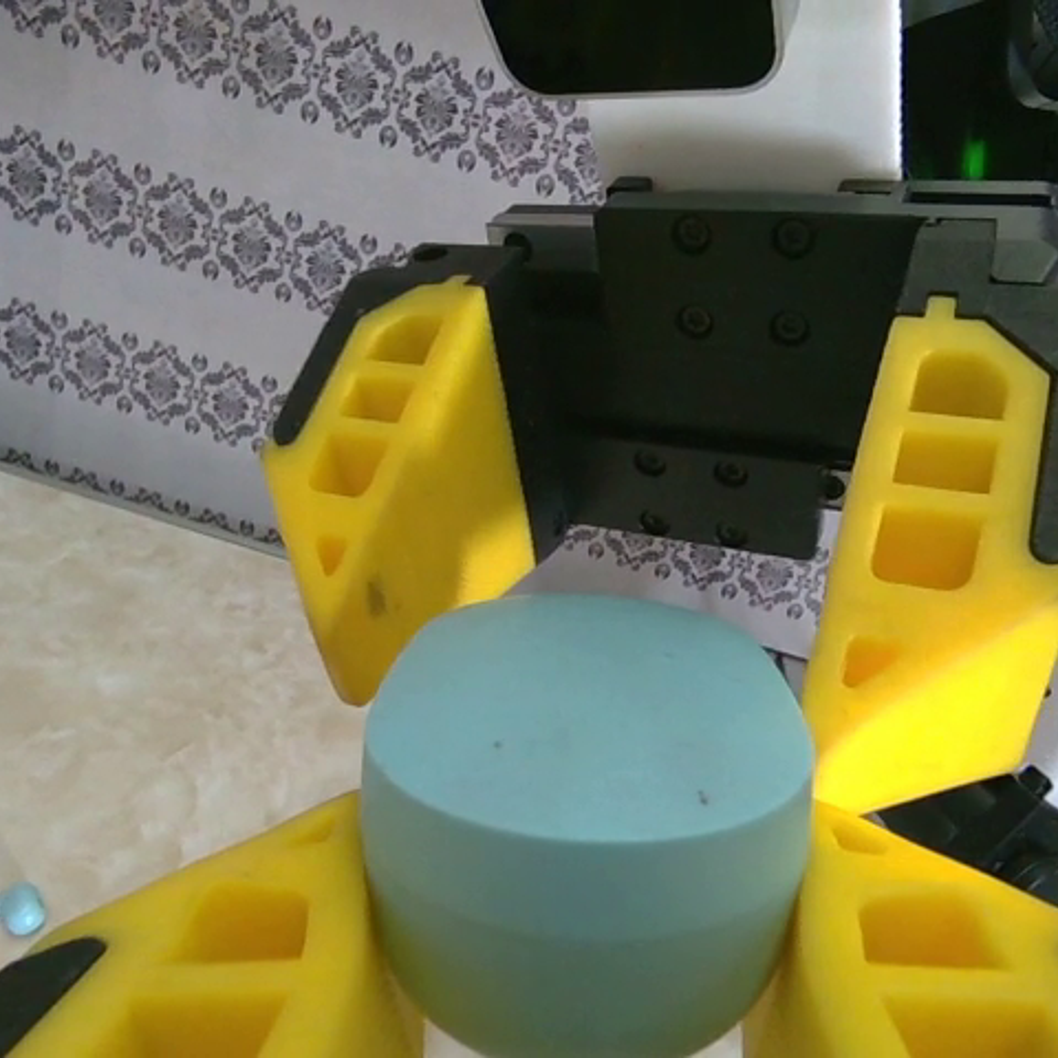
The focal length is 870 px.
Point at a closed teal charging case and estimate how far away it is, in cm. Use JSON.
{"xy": [587, 816], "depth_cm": 6.1}
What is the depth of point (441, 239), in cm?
64.9
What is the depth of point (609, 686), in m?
0.076
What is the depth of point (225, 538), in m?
0.696
